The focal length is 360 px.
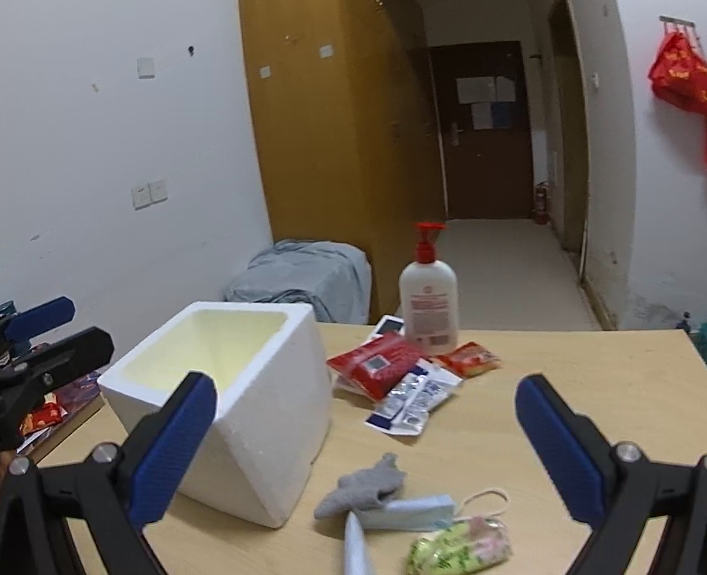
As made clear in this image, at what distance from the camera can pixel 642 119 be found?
0.989 metres

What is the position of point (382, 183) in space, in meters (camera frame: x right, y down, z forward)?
(0.159, -0.581, 1.969)

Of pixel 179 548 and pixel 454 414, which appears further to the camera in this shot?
pixel 454 414

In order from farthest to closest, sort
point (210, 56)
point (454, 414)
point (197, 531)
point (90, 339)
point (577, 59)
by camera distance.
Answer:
point (577, 59) > point (210, 56) > point (454, 414) > point (197, 531) > point (90, 339)

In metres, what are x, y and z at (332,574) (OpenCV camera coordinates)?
(-0.021, 0.250, 0.241)

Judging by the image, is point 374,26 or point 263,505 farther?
point 374,26

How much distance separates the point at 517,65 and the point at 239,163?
3.226 metres

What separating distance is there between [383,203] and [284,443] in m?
1.795

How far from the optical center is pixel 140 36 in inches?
39.72

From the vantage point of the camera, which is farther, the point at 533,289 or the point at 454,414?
the point at 533,289

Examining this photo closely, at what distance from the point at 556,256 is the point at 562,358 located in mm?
2634

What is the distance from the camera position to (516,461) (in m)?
0.322

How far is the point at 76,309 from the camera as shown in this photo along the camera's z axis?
951 millimetres

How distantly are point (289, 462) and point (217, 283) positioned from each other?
56.83 inches

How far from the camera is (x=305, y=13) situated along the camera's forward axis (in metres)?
1.402

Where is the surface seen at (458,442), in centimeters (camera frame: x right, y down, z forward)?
(11.6, 17.5, 36.8)

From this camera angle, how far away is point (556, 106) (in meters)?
2.480

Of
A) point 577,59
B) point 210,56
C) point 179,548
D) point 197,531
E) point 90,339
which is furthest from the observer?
point 577,59

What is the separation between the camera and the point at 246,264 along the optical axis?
5.926 feet

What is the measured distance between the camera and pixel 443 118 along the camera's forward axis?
3644 mm

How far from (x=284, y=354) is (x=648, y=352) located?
0.514 m

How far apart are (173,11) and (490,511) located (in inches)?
75.38

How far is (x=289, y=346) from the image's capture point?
1.055ft
